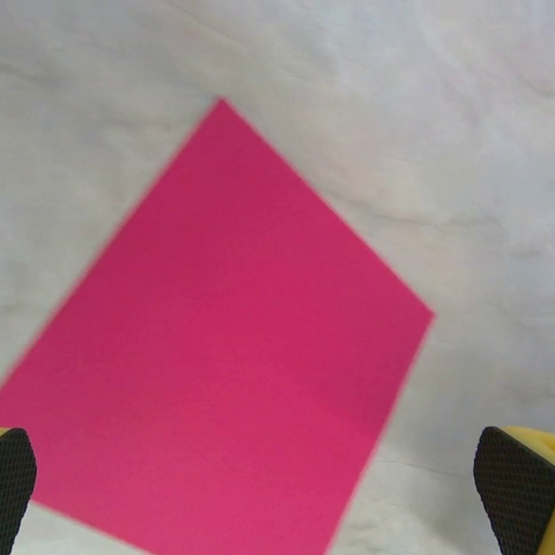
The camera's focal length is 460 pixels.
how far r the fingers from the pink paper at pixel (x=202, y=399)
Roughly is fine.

12 cm

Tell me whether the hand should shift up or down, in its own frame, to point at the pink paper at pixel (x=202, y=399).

down

